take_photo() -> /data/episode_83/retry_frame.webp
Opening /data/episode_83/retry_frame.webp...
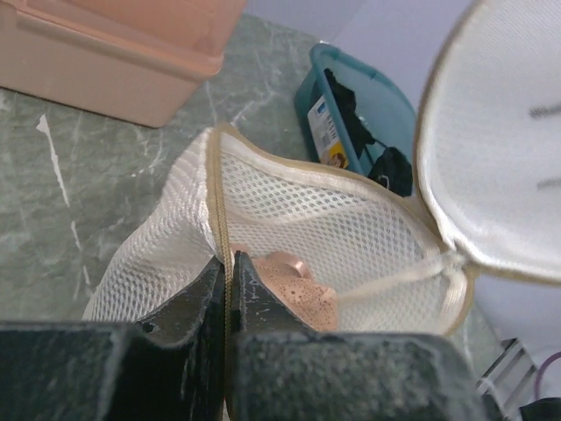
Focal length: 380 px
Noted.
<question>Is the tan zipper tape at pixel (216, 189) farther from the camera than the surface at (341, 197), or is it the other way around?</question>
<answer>the surface at (341, 197)</answer>
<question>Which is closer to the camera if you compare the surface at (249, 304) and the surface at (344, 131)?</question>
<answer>the surface at (249, 304)</answer>
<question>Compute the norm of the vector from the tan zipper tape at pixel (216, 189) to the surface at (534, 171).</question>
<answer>around 0.156 m</answer>
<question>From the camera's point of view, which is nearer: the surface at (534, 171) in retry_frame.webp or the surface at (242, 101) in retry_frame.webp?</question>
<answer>the surface at (534, 171) in retry_frame.webp</answer>
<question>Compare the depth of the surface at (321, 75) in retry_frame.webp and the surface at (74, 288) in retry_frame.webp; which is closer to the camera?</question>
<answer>the surface at (74, 288) in retry_frame.webp</answer>
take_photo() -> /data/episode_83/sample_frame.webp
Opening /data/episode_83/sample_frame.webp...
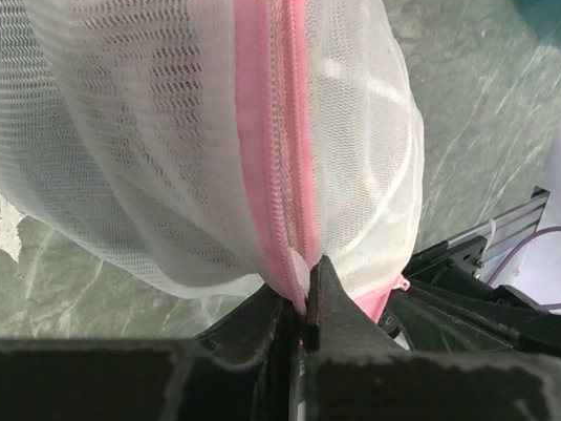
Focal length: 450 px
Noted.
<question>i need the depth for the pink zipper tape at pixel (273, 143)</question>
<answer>around 0.099 m</answer>
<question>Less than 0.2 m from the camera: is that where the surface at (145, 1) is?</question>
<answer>yes</answer>
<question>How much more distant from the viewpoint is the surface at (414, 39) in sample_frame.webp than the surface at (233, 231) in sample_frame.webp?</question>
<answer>around 0.190 m</answer>
